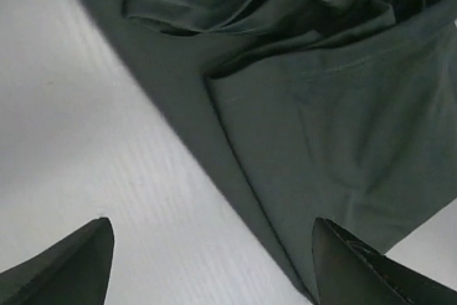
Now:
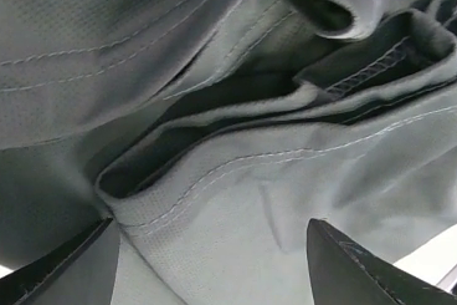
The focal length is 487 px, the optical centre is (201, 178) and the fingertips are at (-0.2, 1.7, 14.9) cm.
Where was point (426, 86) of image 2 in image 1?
[377, 28]
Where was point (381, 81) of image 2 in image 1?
[352, 26]
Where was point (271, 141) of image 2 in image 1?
[296, 61]
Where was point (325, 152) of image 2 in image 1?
[330, 73]
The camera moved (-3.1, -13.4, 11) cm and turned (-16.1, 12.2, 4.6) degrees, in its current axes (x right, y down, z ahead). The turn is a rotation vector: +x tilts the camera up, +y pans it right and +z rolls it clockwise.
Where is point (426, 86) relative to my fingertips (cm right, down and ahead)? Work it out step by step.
In image 1: (377, 28)
Lens distortion: small
Without the rotation = (377, 28) rotated by (16.1, -12.2, -4.6) degrees = (263, -139)
Shift in y = -139 - 86 = -225 px
Pixels from centre = -139 - 178 = -317 px
Depth = (focal length · move down - pixels from centre · move ahead) / shift = (487 · (-13.4) - (-317) · 11) / (-225) = (-6525.8 - (-3487)) / (-225) = -3038.8 / (-225) = 13.5 cm
Right of the camera ≈ 6.4 cm
Down from the camera ≈ -2.6 cm
Offset = (right, down, depth) - fingertips = (6.4, -2.6, 13.5) - (-0.2, 1.7, 14.9) = (6.6, -4.3, -1.4) cm
Would closing now pinch that exact spot? no
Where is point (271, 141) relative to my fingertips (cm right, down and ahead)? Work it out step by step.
In image 1: (296, 61)
Lens distortion: small
Without the rotation = (296, 61) rotated by (16.1, -12.2, -4.6) degrees = (179, -99)
Shift in y = -99 - 141 = -240 px
Pixels from centre = -99 - 178 = -277 px
Depth = (focal length · move down - pixels from centre · move ahead) / shift = (487 · (-13.4) - (-277) · 11) / (-240) = (-6525.8 - (-3047)) / (-240) = -3478.8 / (-240) = 14.5 cm
Right of the camera = (x - centre x) · depth / focal length = (271 - 201) · 14.5 / 487 = 2.1 cm
Down from the camera = (y - centre y) · depth / focal length = (141 - 178) · 14.5 / 487 = -1.1 cm
Offset = (right, down, depth) - fingertips = (2.1, -1.1, 14.5) - (-0.2, 1.7, 14.9) = (2.3, -2.8, -0.4) cm
Would closing now pinch that exact spot? no
